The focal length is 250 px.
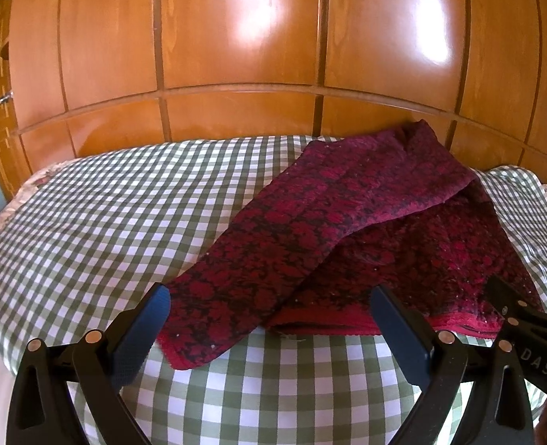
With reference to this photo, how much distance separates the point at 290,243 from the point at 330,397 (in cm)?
15.4

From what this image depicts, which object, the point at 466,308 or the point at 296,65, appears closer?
the point at 466,308

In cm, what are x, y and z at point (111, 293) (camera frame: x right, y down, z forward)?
(-18.2, 8.2, 22.6)

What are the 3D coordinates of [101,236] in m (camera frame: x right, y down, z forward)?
(-0.256, 0.022, 0.300)

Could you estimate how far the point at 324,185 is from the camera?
1.092ft

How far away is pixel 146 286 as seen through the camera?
23.9 centimetres

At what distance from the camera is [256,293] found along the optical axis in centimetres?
20.6

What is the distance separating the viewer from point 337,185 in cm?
33.4

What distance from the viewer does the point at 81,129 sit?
0.550 meters

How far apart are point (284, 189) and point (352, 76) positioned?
0.395 meters

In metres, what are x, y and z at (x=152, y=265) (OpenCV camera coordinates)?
(-0.143, 0.052, 0.264)

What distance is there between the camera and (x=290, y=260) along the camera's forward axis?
0.766 feet

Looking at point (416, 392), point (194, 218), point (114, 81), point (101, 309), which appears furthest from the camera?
point (114, 81)

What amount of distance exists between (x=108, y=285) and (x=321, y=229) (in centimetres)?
25.7

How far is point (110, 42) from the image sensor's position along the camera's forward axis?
1.319ft

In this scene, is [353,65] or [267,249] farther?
[353,65]

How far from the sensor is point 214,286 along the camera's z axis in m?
0.212

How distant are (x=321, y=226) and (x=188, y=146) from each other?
402 mm

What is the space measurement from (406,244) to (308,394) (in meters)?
0.207

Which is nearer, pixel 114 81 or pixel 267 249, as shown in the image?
pixel 267 249

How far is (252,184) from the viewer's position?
0.405 meters

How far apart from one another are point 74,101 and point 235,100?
0.518 meters

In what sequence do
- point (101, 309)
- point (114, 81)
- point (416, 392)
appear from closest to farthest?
1. point (416, 392)
2. point (101, 309)
3. point (114, 81)
